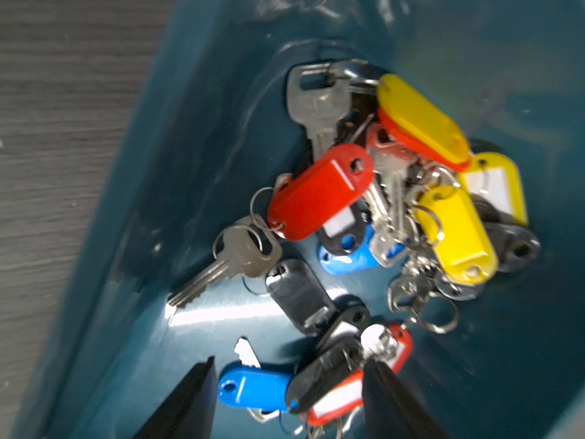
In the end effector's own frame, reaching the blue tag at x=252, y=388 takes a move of 1.6cm left, 3.9cm down and 2.3cm forward.
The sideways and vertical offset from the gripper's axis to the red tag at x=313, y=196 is 1.2cm right and 5.2cm up.
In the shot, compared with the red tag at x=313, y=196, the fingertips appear lower.
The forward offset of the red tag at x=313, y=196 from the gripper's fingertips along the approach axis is 3.5cm.
